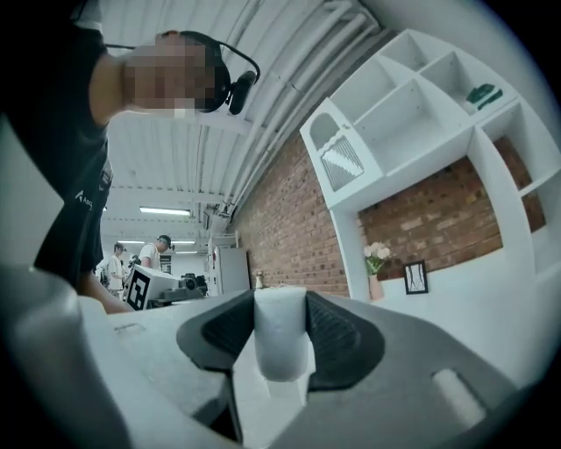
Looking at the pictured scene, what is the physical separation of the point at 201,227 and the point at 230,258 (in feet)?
10.525

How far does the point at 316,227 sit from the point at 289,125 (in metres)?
1.330

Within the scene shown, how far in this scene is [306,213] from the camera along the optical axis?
51.47 inches

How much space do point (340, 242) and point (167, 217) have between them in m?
5.088

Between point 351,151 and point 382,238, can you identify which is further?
point 382,238

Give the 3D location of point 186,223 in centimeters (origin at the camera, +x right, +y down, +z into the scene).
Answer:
(-350.0, -3.9, 427.0)

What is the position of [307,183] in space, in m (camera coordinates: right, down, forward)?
(0.261, -0.413, 1.303)

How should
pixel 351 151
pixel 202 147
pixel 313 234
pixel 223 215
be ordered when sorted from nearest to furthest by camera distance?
1. pixel 351 151
2. pixel 313 234
3. pixel 202 147
4. pixel 223 215

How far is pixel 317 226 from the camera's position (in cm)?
117.5

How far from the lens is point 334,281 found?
983 millimetres

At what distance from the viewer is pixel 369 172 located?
48.6cm

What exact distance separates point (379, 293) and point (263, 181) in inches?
84.99

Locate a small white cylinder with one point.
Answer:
[281, 341]

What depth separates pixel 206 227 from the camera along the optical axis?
4251mm

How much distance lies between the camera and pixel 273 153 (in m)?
1.900

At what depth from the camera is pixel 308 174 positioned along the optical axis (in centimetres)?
128.9

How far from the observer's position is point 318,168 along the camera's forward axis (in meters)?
0.731

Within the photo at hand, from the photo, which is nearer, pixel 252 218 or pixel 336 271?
pixel 336 271
